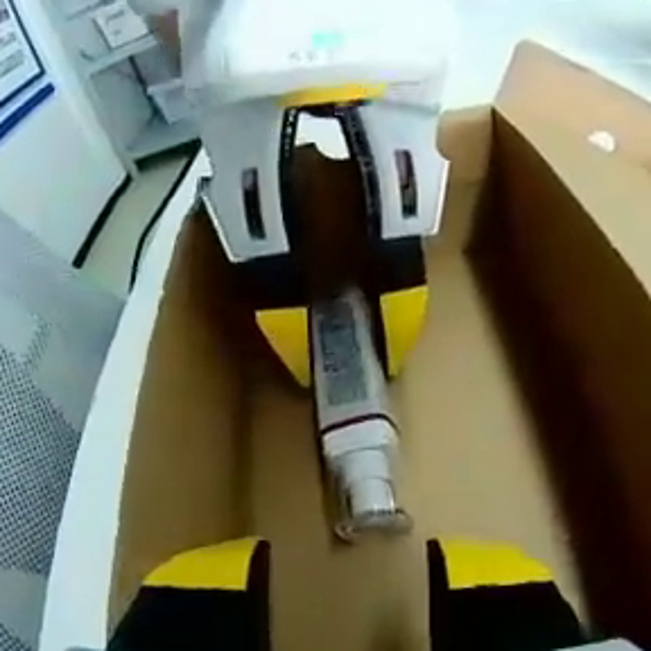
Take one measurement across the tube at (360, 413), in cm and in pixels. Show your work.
Actual size ≈ 2.8 cm
Edge pixels: (317, 421), (388, 409)
Size in the image = √((388 − 317)² + (421 − 409)²) = 72 px
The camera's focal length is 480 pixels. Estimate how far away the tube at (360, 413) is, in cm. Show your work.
Distance from the camera = focal length × actual size ÷ size in the image = 480 × 2.8 ÷ 72 = 18.7 cm
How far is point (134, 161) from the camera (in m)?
2.274
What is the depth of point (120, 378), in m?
0.270
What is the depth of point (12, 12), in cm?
126.8
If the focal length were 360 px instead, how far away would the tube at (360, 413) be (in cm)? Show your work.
Distance from the camera = focal length × actual size ÷ size in the image = 360 × 2.8 ÷ 72 = 14.0 cm
